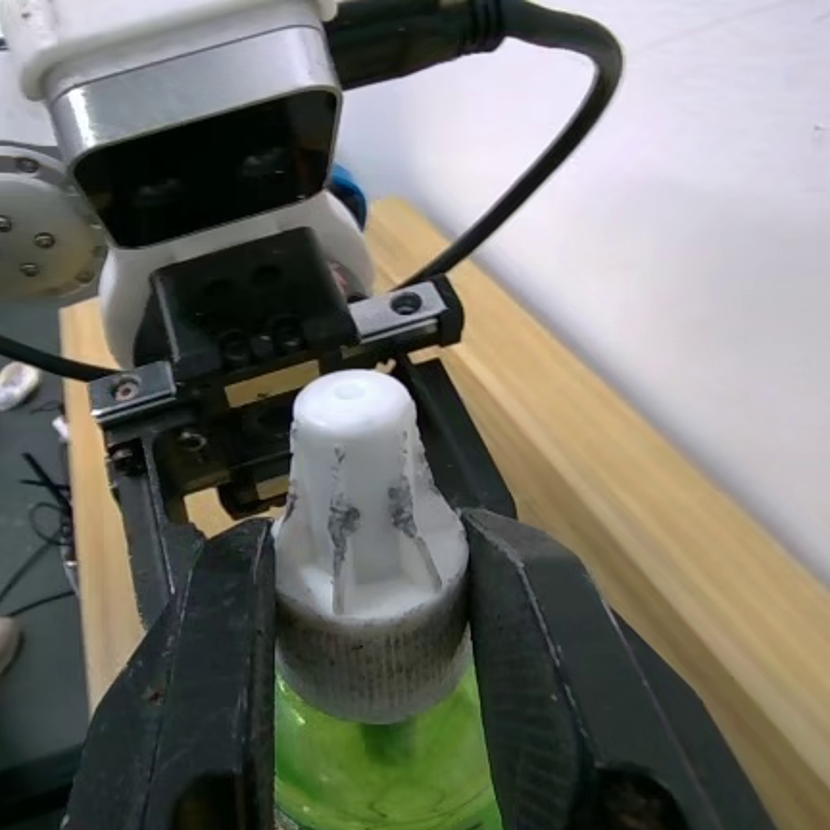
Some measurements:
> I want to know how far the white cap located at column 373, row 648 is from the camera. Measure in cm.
In camera coordinates, the white cap located at column 373, row 648 has a depth of 9 cm.
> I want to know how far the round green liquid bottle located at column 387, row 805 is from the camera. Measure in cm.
In camera coordinates, the round green liquid bottle located at column 387, row 805 has a depth of 11 cm.
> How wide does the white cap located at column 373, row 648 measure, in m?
The real width of the white cap located at column 373, row 648 is roughly 0.02 m.
